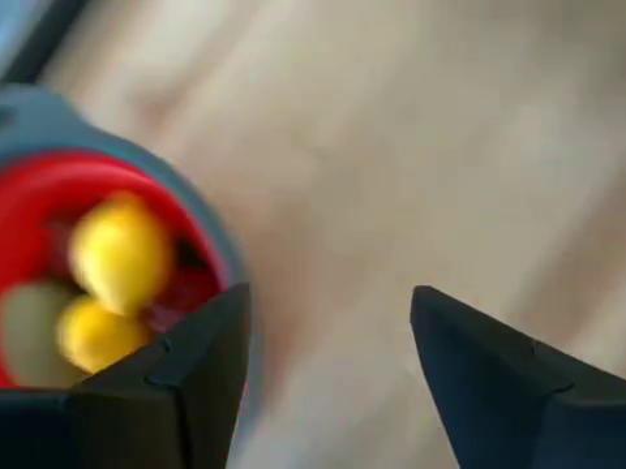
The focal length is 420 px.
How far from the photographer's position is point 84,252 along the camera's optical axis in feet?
0.651

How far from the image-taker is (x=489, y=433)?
0.073m

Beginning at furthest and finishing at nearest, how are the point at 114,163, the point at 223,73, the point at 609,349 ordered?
the point at 223,73 → the point at 609,349 → the point at 114,163

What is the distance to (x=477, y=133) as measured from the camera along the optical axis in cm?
24.4

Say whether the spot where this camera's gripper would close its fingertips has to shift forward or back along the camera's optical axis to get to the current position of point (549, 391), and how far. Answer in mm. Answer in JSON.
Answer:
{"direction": "back", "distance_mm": 50}

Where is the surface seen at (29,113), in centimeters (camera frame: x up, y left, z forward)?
(5.8, 13.5, 19.4)

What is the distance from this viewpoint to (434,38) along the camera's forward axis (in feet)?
0.812

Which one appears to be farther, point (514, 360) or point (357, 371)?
point (357, 371)

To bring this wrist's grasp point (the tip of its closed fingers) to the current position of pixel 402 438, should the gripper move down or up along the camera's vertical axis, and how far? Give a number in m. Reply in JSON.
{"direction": "down", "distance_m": 0.100}

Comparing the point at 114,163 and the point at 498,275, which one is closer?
the point at 114,163

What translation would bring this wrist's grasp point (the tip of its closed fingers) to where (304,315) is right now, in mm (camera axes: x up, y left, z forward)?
(-30, 10, 148)

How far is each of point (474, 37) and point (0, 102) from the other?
252 millimetres

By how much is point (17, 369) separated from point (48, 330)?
0.029 meters

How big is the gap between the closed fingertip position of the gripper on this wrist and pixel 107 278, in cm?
13.4

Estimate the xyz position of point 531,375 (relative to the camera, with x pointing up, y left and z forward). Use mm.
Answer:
(-21, -33, 64)

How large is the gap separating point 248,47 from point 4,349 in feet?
0.756

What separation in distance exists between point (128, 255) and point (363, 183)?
0.137m

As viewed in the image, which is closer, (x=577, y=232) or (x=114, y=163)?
(x=114, y=163)

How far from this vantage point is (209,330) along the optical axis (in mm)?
78

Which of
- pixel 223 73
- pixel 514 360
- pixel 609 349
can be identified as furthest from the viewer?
pixel 223 73

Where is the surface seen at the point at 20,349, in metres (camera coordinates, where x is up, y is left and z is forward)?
(-0.065, 0.165, 0.229)

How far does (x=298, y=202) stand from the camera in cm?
25.9

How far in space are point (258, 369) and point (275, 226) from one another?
0.090 meters

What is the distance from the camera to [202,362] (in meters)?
0.067

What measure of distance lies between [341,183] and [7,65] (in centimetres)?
24.2

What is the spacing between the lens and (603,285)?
0.234 metres

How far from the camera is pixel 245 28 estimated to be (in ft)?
0.868
